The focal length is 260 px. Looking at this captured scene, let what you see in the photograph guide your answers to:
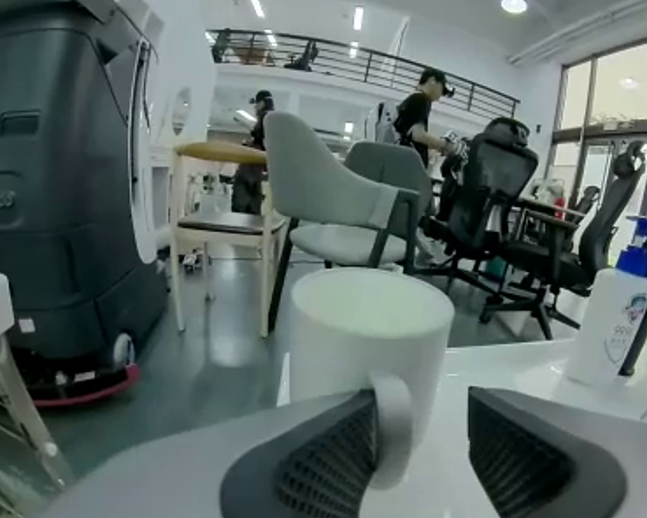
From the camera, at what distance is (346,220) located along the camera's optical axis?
67.8 centimetres

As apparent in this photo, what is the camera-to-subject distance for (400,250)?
2.668 feet

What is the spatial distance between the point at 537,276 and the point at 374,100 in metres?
5.223

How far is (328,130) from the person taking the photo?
593.9cm

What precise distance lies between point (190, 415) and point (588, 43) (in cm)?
678.1

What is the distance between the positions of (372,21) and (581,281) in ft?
22.717

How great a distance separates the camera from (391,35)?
500.6 centimetres

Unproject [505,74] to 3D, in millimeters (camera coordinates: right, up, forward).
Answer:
(3843, 4406, 4347)

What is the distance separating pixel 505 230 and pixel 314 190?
1260mm

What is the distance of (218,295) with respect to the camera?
1.380 metres

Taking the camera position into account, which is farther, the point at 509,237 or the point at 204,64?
the point at 204,64

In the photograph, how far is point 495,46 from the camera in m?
4.138

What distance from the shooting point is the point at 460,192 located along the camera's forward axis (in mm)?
1298

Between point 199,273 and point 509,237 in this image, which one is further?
point 199,273

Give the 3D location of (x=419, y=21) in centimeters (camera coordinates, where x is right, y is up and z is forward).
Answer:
(165.9, 521.8, 436.6)

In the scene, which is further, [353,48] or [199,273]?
[353,48]

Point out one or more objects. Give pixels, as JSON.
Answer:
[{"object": "mug", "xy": [367, 330]}]

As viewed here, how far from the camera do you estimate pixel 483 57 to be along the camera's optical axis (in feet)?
14.239
